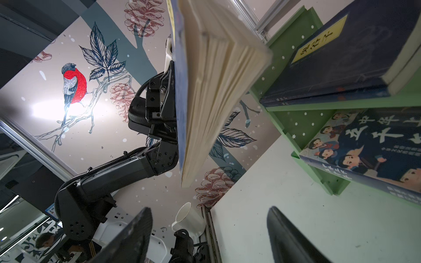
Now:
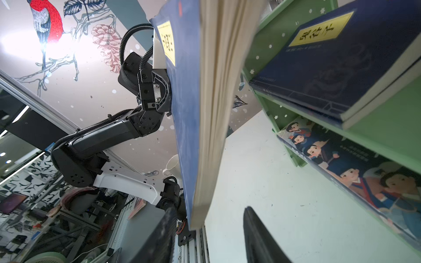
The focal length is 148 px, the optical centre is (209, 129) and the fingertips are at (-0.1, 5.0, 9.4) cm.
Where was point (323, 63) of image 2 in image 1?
[334, 56]
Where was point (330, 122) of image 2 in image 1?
[369, 95]
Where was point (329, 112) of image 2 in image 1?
[364, 84]
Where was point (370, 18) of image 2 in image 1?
[368, 9]
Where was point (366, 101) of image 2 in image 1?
[407, 56]
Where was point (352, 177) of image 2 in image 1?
[418, 179]
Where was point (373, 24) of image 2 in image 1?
[373, 10]
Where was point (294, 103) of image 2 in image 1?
[317, 96]
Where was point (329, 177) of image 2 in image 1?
[385, 187]
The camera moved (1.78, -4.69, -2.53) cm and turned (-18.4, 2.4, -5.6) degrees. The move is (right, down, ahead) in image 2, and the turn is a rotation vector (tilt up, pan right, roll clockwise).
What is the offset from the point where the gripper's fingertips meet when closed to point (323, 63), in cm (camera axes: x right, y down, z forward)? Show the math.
Match in image 1: (334, 56)
Lens distortion: small
Without the rotation = (334, 56) rotated by (18.4, -2.4, 5.6) degrees = (361, 5)
Parallax in y = 5 - 63 = -58 px
Pixels from centre = 5 - 129 = -124 px
Depth = (focal length × move down - pixels from centre × move ahead) / parallax = (148 × (-4.69) - (-124) × (-2.53)) / (-58) = (-694.12 - 313.72) / (-58) = -1007.84 / (-58) = 17.4 cm
Right of the camera ≈ 13.4 cm
Down from the camera ≈ -7.2 cm
Offset = (right, down, depth) - fingertips = (13.4, -7.2, 17.4) - (-0.1, 5.0, 9.4) = (13.5, -12.2, 8.0) cm
Is that point where the fingertips would close? no
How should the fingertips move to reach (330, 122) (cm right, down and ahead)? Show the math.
Match in image 1: (369, 95)
Lens distortion: small
Without the rotation = (369, 95) rotated by (18.4, -2.4, 5.6) degrees = (378, 60)
Parallax in y = 60 - 122 = -62 px
Pixels from centre = 60 - 129 = -69 px
Depth = (focal length × move down - pixels from centre × move ahead) / parallax = (148 × (-4.69) - (-69) × (-2.53)) / (-62) = (-694.12 - 174.57) / (-62) = -868.69 / (-62) = 14.0 cm
Right of the camera = (x - centre x) × depth / focal length = (330 - 209) × 14.0 / 148 = 11.4 cm
Down from the camera = (y - centre y) × depth / focal length = (122 - 129) × 14.0 / 148 = -0.7 cm
Offset = (right, down, depth) - fingertips = (11.4, -0.7, 14.0) - (-0.1, 5.0, 9.4) = (11.5, -5.7, 4.6) cm
Is that point where the fingertips would close? no
